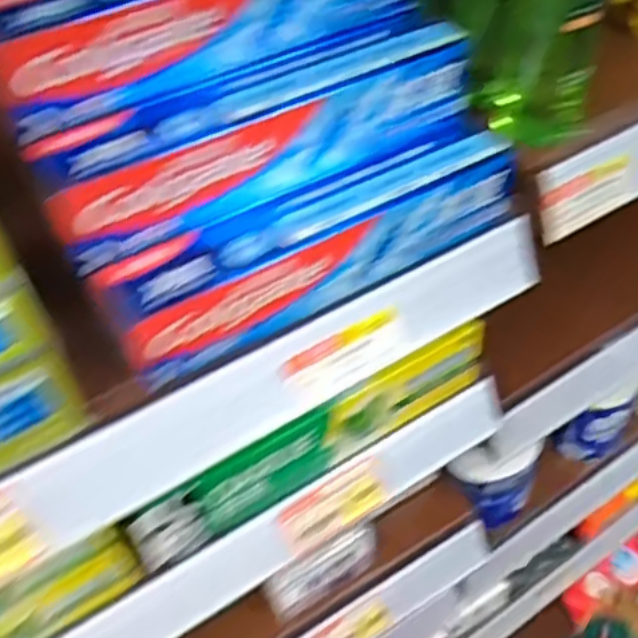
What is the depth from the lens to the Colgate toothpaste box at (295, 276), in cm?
36.3
